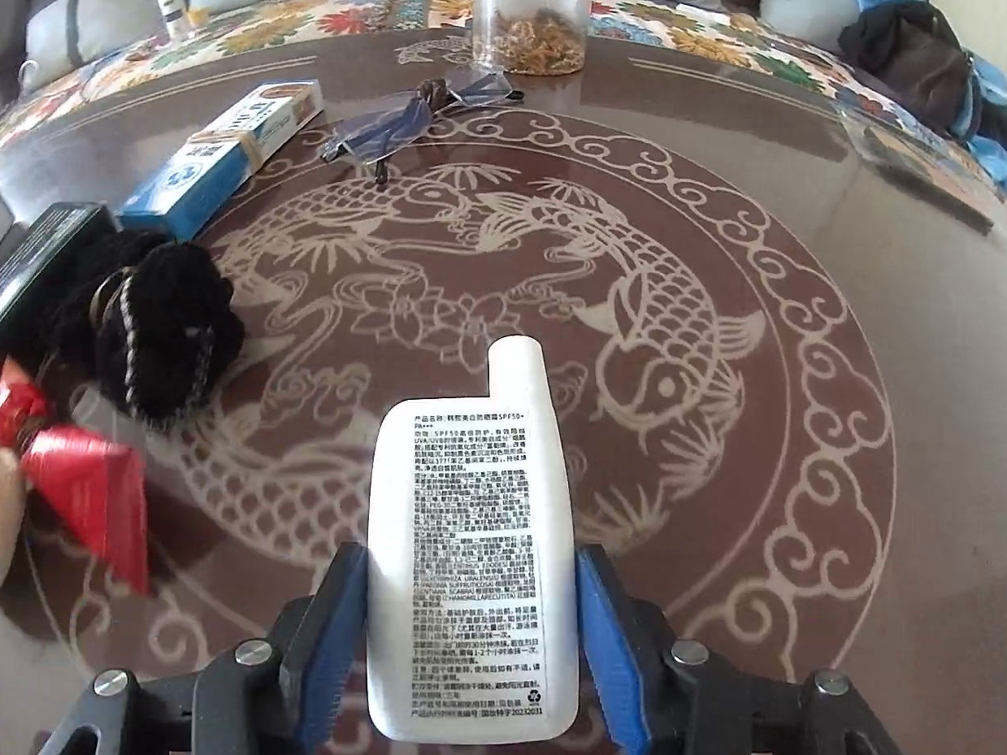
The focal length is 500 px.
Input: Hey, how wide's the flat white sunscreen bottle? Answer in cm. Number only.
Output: 4.9
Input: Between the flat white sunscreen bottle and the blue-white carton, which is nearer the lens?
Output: flat white sunscreen bottle
